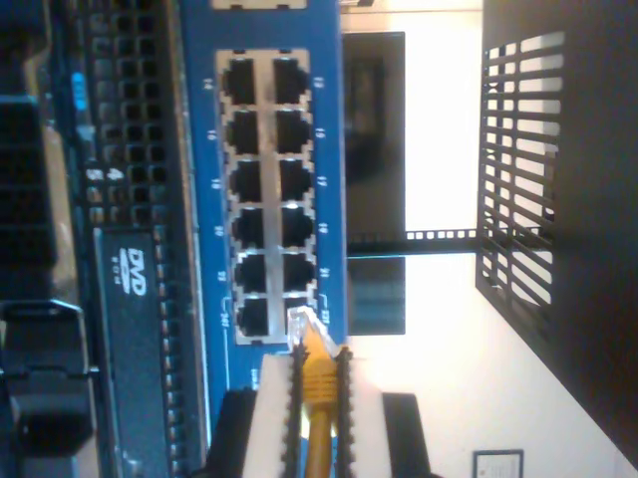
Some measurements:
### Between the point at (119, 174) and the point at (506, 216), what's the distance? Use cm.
40.9

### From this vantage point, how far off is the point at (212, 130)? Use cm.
17.1

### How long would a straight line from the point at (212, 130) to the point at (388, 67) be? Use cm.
240.0

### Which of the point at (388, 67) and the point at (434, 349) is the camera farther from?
point at (434, 349)

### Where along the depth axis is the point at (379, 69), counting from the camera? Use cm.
247.1

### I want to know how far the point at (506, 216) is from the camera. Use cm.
51.5

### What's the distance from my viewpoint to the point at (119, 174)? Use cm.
16.3

